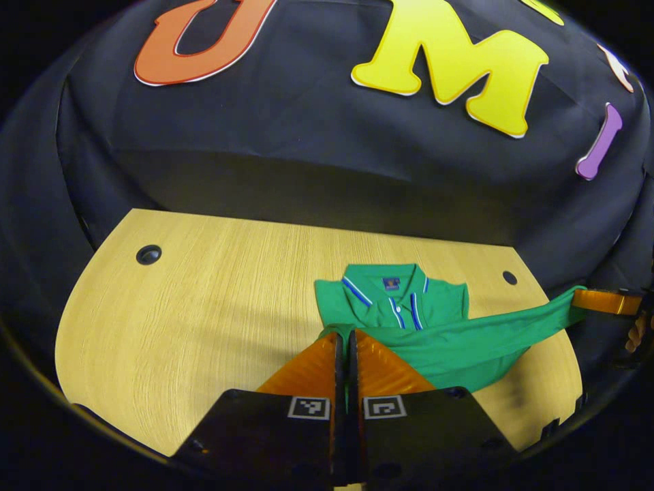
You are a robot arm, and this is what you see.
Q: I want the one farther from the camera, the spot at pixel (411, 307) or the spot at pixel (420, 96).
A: The spot at pixel (411, 307).
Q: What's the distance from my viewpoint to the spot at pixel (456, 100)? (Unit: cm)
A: Approximately 20.9 cm.
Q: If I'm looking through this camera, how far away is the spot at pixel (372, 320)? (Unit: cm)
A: Approximately 31.0 cm.
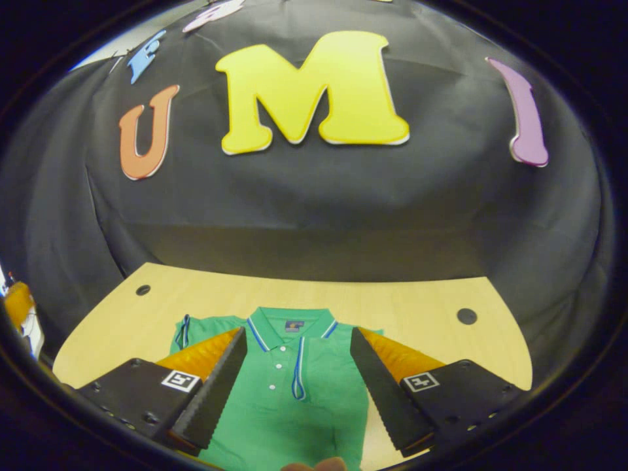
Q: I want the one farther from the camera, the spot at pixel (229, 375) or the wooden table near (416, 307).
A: The wooden table near (416, 307).
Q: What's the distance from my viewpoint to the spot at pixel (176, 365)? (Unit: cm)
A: Approximately 7.2 cm.
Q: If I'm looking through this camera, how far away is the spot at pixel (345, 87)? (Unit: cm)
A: Approximately 27.1 cm.
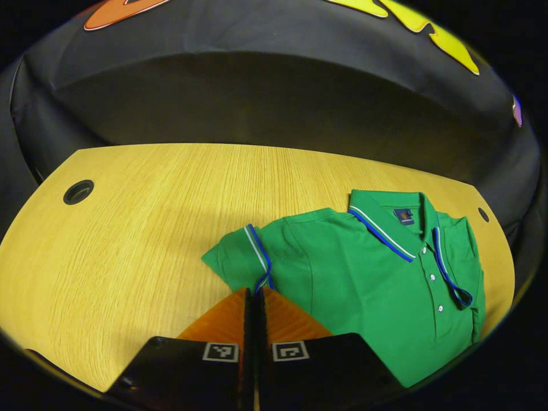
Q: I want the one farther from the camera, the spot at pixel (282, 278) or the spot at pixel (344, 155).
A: The spot at pixel (344, 155).
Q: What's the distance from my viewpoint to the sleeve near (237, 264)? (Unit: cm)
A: Approximately 14.9 cm.
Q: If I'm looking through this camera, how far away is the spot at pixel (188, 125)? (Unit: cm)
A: Approximately 21.9 cm.
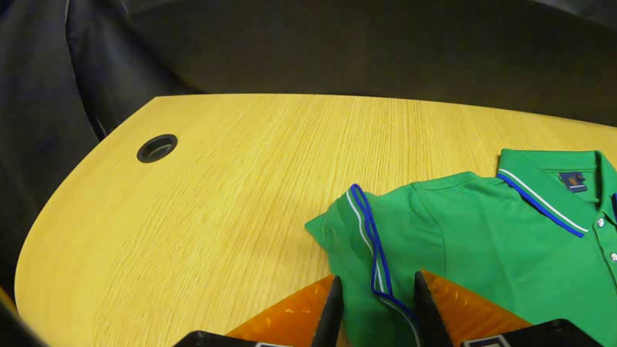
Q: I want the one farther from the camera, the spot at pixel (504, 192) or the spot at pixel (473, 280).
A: The spot at pixel (504, 192).
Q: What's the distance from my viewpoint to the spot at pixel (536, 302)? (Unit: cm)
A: Approximately 9.6 cm.
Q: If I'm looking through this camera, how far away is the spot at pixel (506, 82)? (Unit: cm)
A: Approximately 19.4 cm.
